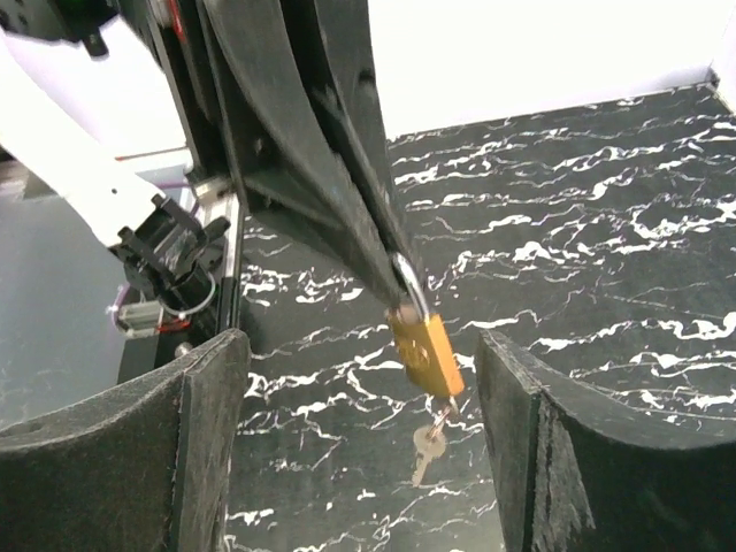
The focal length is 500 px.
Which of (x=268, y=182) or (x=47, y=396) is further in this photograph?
(x=47, y=396)

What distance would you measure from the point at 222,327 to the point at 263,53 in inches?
18.45

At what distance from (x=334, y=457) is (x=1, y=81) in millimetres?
435

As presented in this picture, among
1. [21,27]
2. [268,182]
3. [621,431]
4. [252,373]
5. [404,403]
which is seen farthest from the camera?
[252,373]

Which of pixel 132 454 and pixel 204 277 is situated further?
pixel 204 277

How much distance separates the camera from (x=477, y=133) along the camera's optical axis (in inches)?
28.72

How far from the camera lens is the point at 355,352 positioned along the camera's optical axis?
0.543 m

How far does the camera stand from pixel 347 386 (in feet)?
1.703

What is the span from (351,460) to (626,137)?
0.570m

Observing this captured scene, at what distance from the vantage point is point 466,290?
1.869 ft

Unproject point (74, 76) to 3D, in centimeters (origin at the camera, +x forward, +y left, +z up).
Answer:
(69.7, 40.3, 27.4)

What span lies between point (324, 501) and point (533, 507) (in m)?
0.403

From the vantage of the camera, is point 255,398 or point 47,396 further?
point 47,396

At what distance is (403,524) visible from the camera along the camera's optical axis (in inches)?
17.05

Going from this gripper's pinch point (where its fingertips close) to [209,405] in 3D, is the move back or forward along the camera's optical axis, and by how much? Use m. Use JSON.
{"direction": "back", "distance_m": 0.032}

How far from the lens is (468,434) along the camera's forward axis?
47.3cm

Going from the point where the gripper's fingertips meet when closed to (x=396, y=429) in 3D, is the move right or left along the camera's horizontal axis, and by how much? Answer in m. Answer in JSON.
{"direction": "right", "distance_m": 0.030}

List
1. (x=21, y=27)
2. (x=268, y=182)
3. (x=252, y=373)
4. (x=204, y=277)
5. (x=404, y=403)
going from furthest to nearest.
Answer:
(x=204, y=277)
(x=252, y=373)
(x=404, y=403)
(x=21, y=27)
(x=268, y=182)

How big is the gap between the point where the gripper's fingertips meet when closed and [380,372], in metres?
0.385

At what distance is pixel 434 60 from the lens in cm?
71.8

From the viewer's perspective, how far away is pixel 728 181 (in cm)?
61.3

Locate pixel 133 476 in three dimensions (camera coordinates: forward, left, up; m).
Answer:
(0.082, 0.038, -0.033)

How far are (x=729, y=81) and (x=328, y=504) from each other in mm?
802

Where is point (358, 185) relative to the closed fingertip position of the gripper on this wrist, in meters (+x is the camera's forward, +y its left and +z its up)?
(0.034, 0.001, 0.052)

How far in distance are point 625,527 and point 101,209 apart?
19.77 inches

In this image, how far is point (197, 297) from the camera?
57.5cm

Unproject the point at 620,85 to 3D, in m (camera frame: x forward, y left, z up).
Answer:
(0.746, -0.386, 0.291)
